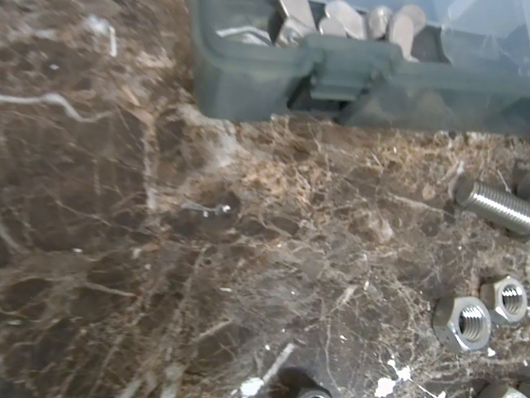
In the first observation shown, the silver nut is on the right.
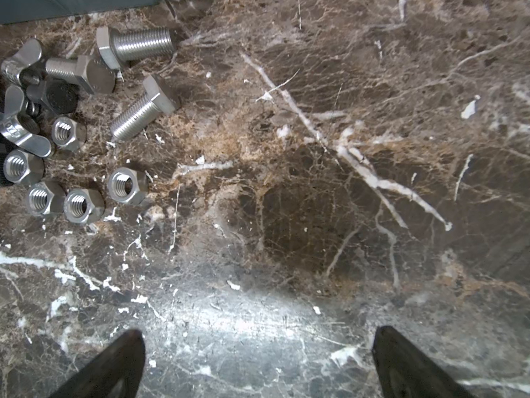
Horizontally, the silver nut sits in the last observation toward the left.
